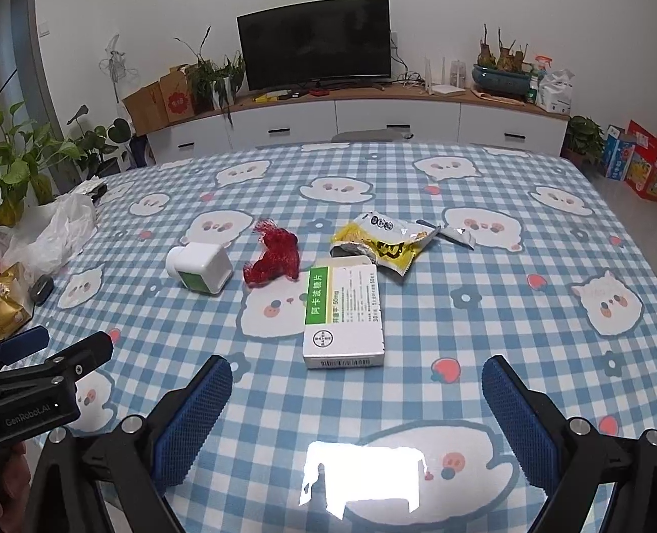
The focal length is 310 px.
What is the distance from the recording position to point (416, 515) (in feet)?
0.478

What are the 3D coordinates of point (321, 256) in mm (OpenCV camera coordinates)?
(-7, -10, 330)

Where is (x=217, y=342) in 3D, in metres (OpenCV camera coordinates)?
(-0.103, 0.068, 0.267)

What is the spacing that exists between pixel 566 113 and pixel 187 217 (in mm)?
1611

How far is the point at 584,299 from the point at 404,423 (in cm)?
22.7

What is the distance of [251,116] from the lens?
137.1cm

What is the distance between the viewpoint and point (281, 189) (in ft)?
1.466

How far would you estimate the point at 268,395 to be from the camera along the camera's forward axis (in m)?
0.225

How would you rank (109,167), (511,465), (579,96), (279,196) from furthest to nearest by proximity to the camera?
(109,167) → (579,96) → (279,196) → (511,465)

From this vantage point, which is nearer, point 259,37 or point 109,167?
point 259,37

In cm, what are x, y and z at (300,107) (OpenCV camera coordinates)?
(-14.1, -73.3, 130.8)

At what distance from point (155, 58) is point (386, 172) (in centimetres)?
184.2

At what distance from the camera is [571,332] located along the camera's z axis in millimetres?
217

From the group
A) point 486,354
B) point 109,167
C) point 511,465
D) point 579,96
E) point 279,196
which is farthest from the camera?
point 109,167

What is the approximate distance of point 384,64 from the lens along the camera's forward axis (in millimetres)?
1225

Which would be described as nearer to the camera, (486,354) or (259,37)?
(486,354)

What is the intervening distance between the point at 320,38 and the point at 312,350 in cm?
147.1

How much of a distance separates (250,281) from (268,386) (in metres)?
0.111

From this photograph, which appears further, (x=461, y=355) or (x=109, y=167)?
(x=109, y=167)

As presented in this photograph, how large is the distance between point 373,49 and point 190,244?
1.354m

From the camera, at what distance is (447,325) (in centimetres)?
24.9

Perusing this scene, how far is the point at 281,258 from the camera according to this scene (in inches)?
12.19

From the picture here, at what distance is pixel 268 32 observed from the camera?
1.164 m
